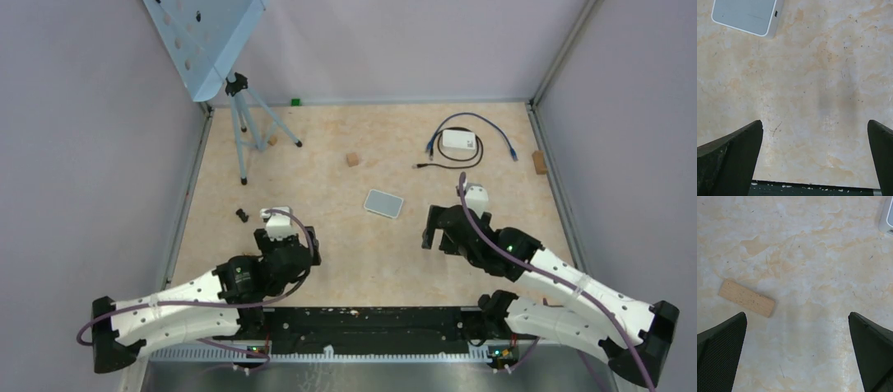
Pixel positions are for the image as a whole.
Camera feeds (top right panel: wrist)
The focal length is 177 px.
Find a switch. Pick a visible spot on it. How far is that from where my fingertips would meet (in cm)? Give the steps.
Where the fingertips would meet: at (815, 123), depth ≈ 14.9 cm
Switch: at (746, 14), depth ≈ 26.7 cm
Forward = object depth - fingertip depth = 26.7 - 14.9 = 11.8 cm
Right of the fingertips ≈ -10.7 cm
Down from the fingertips ≈ -15.0 cm
Straight-line distance = √(forward² + right² + down²) = √(11.8² + (-10.7)² + (-15.0)²) = 21.9 cm
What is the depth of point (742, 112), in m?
0.31
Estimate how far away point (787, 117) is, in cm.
29.4
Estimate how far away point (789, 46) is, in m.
0.28
